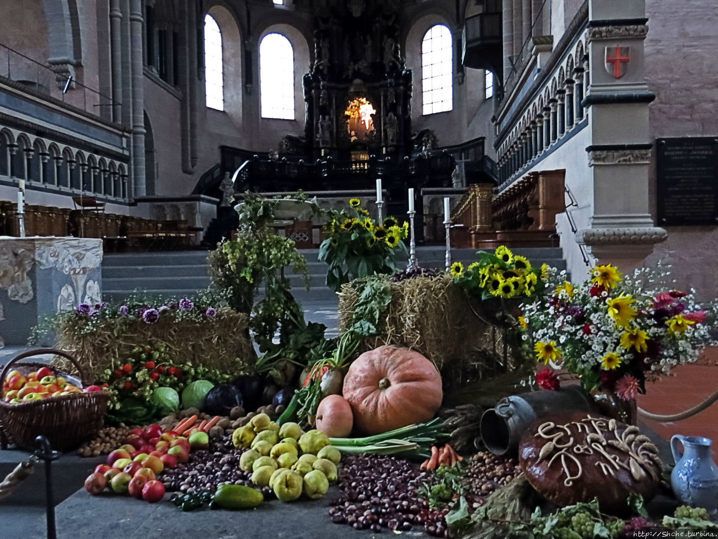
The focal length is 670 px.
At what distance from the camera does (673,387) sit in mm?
4918

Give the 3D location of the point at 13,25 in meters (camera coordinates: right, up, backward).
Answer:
(-8.84, 6.23, -17.02)

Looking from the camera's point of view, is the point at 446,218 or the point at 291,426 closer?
the point at 291,426

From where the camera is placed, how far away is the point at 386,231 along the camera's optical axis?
4.73 metres

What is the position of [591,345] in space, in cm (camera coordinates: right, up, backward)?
(100, -33, -290)

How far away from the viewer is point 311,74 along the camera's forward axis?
2805cm

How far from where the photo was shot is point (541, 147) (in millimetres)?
11746

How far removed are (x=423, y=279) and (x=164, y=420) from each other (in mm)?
1708

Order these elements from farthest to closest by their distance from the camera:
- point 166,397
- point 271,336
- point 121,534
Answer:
1. point 271,336
2. point 166,397
3. point 121,534

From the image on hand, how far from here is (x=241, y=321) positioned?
465 cm

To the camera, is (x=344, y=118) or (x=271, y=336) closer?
(x=271, y=336)

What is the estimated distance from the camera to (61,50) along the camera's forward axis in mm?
16734

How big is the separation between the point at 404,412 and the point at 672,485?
1.36 meters

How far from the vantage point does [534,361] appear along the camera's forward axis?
13.4 feet

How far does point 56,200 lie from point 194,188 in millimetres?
9888

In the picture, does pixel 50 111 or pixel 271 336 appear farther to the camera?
pixel 50 111

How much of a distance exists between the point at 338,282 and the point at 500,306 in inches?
51.5

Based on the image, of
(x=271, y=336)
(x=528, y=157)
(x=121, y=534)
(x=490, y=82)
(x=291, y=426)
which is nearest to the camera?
(x=121, y=534)

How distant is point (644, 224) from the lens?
7.61 metres

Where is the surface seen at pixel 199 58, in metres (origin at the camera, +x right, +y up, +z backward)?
(-6.08, 8.00, -25.36)

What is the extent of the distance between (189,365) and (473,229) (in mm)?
7498

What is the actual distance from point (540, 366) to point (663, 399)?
878 mm

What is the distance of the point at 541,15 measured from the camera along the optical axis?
1523 cm
